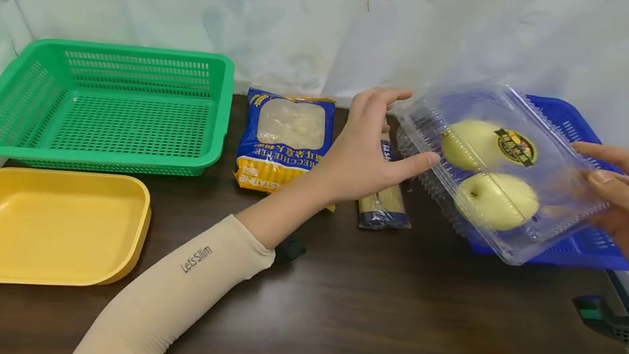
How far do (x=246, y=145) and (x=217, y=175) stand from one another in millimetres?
78

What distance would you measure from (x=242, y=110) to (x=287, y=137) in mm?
118

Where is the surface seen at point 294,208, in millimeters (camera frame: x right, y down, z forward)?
(-22, 37, 333)

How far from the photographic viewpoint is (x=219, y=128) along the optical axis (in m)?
0.448

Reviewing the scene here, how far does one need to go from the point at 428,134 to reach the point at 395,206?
0.636ft

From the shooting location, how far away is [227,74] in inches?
20.24

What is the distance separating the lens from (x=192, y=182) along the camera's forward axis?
1.673 feet

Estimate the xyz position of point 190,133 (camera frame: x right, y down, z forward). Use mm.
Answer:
(-232, -90, 556)

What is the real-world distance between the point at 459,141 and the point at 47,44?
652 millimetres

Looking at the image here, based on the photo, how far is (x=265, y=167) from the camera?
498mm

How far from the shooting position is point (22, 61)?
1.458 feet

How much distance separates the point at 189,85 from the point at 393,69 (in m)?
0.404

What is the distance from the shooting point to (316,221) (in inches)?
20.81

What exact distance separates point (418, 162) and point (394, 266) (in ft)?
0.853

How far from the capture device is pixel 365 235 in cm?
54.1

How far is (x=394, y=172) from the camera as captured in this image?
344mm

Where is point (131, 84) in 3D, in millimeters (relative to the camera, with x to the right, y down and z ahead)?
(-363, -203, 572)

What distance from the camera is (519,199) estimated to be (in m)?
0.363
